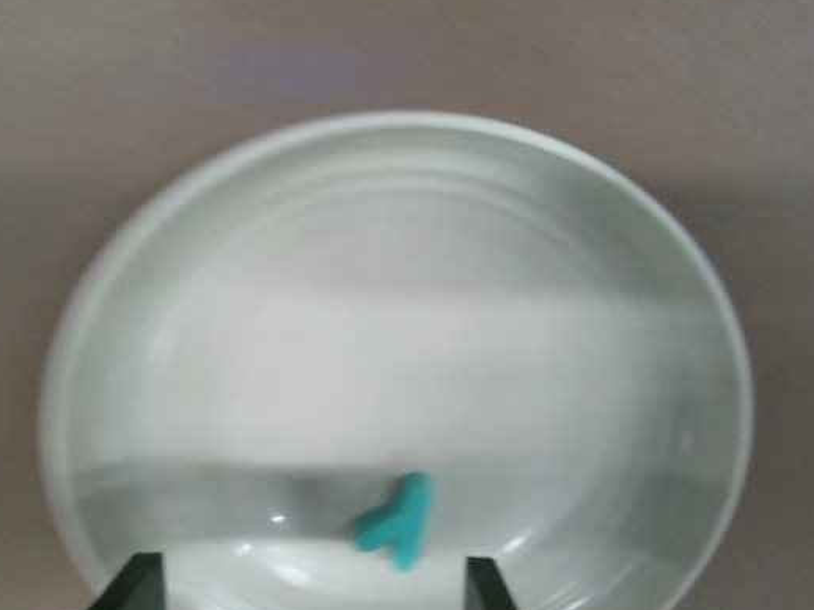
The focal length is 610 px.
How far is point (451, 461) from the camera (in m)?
0.197
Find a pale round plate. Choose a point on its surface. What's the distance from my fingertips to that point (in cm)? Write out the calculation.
Where the fingertips would meet: pixel (319, 579), depth ~ 16.4 cm
Pale round plate: pixel (371, 299), depth ~ 17.8 cm
Ahead = object depth - fingertip depth = 17.8 - 16.4 = 1.4 cm
Right of the fingertips ~ 1.4 cm
Down from the fingertips ~ -7.7 cm
Distance = sqrt(ahead**2 + right**2 + down**2) = sqrt(1.4**2 + 1.4**2 + (-7.7)**2) = 8.0 cm
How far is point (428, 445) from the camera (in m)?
0.195
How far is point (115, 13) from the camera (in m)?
0.155
